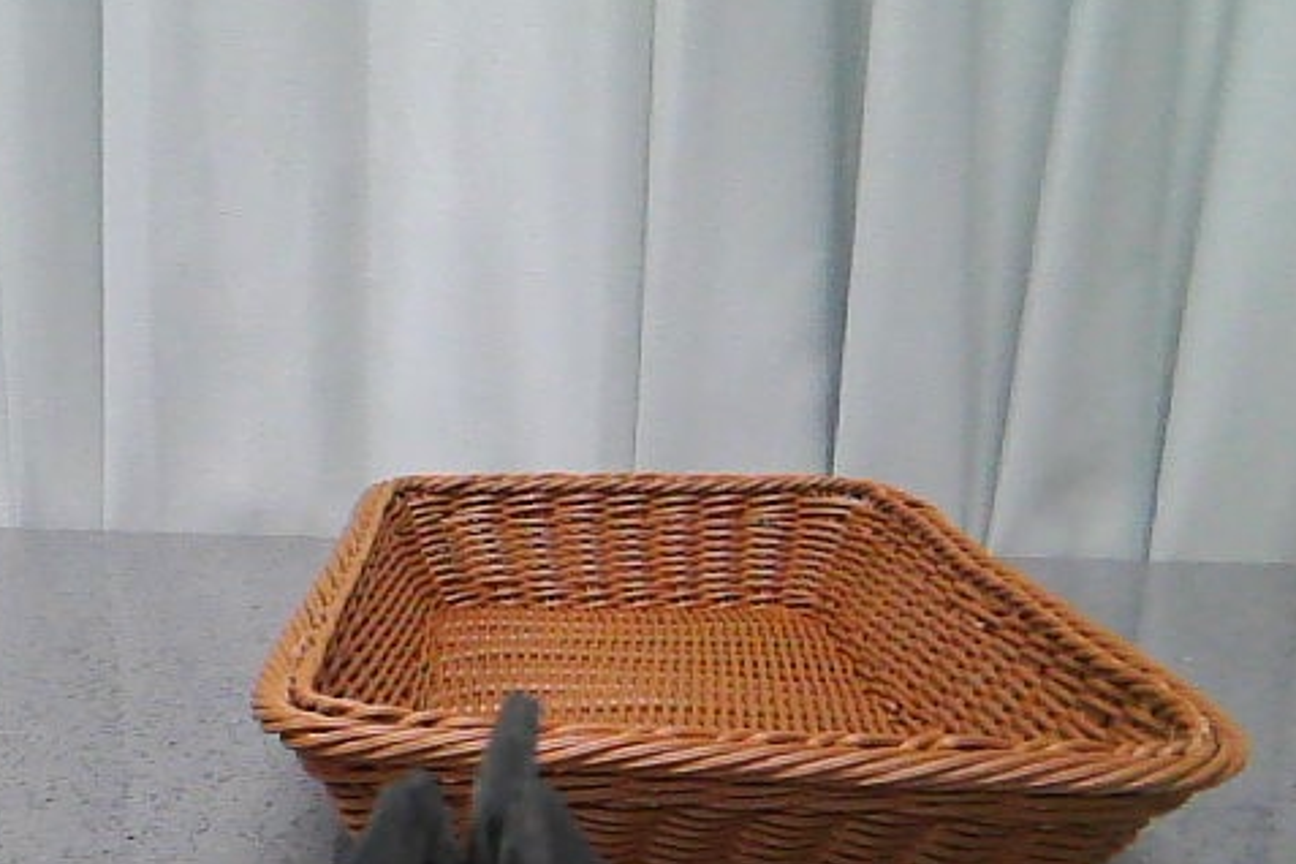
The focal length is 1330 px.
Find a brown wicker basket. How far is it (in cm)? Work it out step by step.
Location: (753, 756)
Edge pixels: (260, 679), (1234, 725)
Apparent span = sqrt((1234 - 260)**2 + (725 - 679)**2) = 975 px
Actual span ~ 24.0 cm
Depth = focal length * actual span / apparent span = 1330 * 24.0 / 975 = 32.7 cm
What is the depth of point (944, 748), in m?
0.308
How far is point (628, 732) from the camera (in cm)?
30.7
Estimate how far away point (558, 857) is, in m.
0.100
